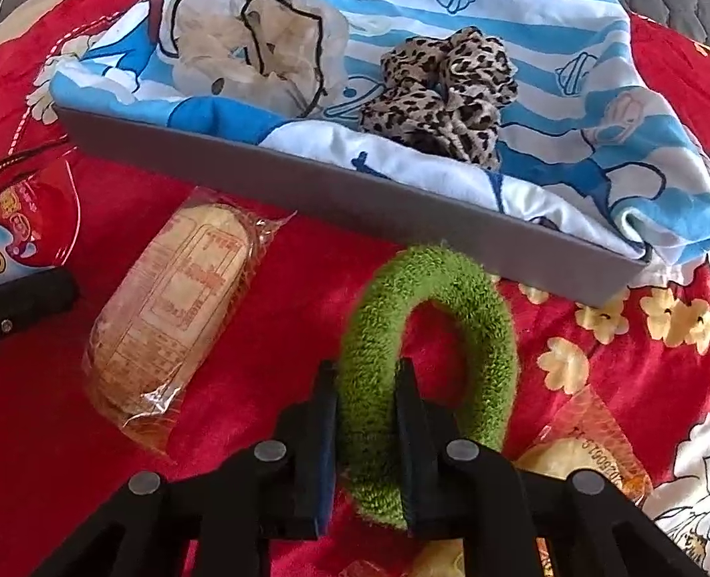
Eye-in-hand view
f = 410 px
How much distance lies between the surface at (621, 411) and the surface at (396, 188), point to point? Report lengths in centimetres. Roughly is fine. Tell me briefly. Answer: Roughly 12cm in a straight line.
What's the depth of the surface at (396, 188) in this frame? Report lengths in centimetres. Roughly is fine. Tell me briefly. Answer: Maybe 14cm.
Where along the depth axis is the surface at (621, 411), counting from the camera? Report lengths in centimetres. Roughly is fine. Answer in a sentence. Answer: That's 13cm.
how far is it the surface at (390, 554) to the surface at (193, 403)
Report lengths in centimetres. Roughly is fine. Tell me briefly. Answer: About 8cm apart.
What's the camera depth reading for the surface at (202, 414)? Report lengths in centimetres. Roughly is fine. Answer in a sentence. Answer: It's roughly 13cm from the lens.
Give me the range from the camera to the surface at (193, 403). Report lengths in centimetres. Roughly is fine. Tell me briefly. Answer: Maybe 13cm.
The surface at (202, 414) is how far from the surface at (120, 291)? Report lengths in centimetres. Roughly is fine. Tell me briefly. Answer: roughly 5cm
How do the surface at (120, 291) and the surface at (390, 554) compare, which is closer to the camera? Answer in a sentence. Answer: That would be the surface at (390, 554).
